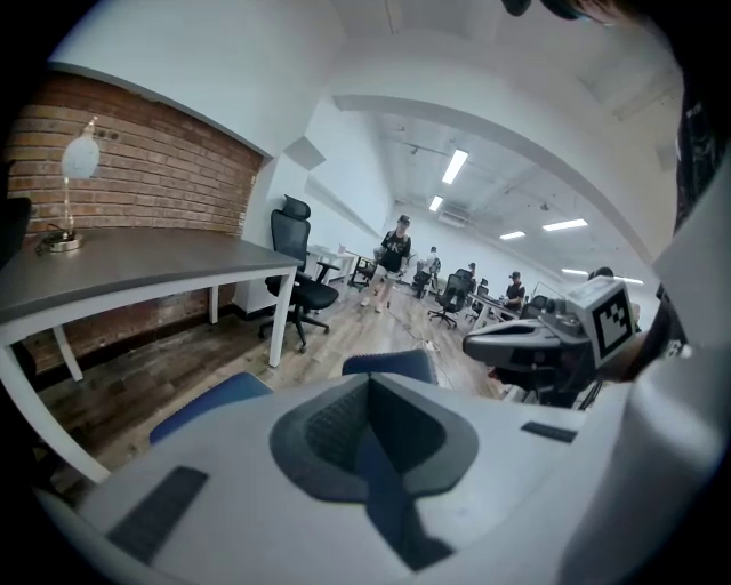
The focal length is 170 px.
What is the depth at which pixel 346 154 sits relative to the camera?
1.92 metres

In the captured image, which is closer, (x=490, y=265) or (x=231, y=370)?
(x=231, y=370)

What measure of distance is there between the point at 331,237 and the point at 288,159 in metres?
1.66

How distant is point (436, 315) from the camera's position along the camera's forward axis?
3316 millimetres

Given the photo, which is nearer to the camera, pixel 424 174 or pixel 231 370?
pixel 231 370

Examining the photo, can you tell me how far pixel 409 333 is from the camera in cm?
230.7

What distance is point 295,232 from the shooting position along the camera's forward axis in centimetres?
138.5

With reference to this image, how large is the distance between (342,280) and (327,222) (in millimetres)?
1630

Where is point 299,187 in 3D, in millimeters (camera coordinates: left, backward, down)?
(596, -1374, -938)

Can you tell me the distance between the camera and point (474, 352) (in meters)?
0.16

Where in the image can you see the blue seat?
(211,402)

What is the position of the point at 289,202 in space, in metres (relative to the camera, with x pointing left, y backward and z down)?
(0.600, -1.212, -0.699)

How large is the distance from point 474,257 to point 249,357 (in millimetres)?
5937

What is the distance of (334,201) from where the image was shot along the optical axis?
91.54 inches

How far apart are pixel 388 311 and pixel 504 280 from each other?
4.48 metres

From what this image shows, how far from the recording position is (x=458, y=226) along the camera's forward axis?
4861 mm

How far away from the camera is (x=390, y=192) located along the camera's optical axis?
179.40 inches

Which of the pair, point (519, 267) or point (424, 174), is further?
point (519, 267)
